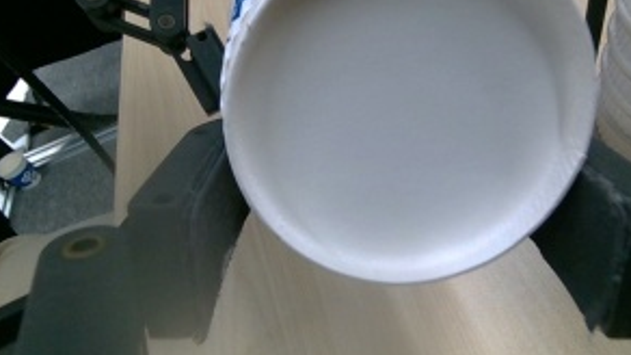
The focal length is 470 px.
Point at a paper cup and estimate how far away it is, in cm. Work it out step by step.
Position in the image: (411, 76)
Opposite edges: (223, 98), (595, 98)
Apparent size = 595 − 223 = 372 px
Actual size ≈ 5.9 cm
Distance = focal length × actual size / apparent size = 470 × 5.9 / 372 = 7.5 cm
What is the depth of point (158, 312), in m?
0.072
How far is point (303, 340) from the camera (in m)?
0.211
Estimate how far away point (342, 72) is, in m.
0.075
